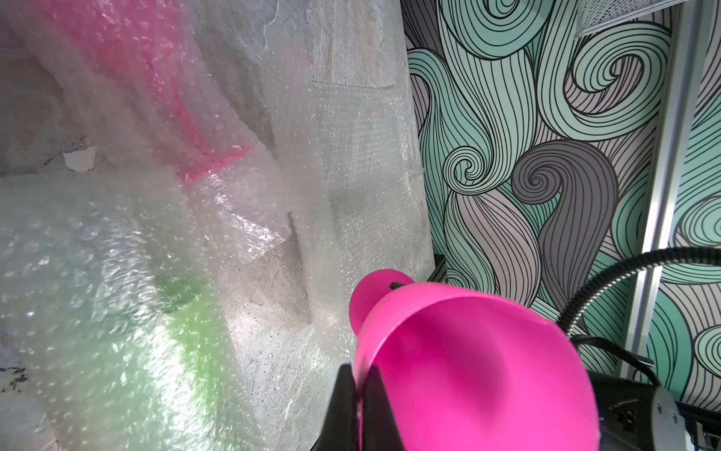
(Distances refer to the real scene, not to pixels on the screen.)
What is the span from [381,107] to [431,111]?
21.2 cm

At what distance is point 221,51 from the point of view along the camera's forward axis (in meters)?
0.247

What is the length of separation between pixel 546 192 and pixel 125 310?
67.2cm

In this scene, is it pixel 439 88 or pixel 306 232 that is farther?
pixel 439 88

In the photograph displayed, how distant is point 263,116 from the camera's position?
0.282 m

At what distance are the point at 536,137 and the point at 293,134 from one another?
1.606 feet

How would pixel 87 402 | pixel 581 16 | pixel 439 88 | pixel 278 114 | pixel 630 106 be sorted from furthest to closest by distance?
pixel 439 88
pixel 630 106
pixel 581 16
pixel 278 114
pixel 87 402

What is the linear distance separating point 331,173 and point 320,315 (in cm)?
18.9

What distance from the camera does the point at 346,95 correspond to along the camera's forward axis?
15.23 inches

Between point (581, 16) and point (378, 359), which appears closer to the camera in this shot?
point (378, 359)

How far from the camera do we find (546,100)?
1.579 feet

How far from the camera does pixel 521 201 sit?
56.9cm

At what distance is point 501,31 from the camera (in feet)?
1.575

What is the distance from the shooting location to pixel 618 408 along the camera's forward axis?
18.3 centimetres

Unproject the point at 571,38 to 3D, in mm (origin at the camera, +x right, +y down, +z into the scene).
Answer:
(369, -305, 432)

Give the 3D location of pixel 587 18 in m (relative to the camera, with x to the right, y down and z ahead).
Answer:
(0.341, -0.290, 0.370)

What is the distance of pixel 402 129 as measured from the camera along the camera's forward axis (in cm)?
51.9

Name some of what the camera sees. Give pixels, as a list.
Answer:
- wrapped pink goblet [163,98]
